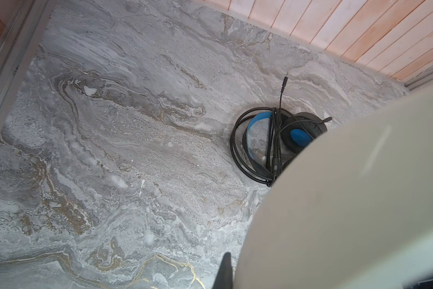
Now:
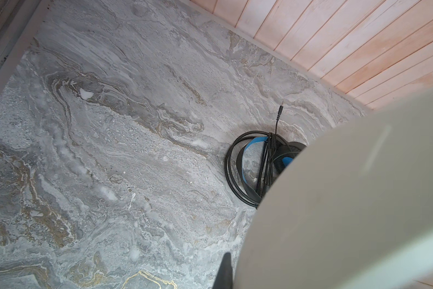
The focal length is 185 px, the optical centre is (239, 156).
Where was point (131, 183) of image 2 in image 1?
[140, 170]
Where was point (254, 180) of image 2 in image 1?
[263, 158]
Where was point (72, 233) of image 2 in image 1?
[89, 220]
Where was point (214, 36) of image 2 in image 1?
[207, 21]
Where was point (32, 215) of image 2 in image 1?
[52, 206]
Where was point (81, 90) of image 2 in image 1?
[85, 87]
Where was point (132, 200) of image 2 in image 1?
[142, 186]
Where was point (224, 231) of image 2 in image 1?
[237, 211]
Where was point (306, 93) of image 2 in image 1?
[310, 65]
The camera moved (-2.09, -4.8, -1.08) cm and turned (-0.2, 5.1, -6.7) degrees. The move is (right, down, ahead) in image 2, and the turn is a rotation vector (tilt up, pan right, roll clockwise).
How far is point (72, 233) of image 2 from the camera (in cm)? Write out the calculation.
Match in image 1: (89, 220)
Lens distortion: small, but non-square pixels can throw off triangulation
Estimated depth ≈ 30.4 cm
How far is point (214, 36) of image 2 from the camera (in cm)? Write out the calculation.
Match in image 1: (207, 21)
Lens distortion: small, but non-square pixels can throw off triangulation
Estimated depth ≈ 49.1 cm
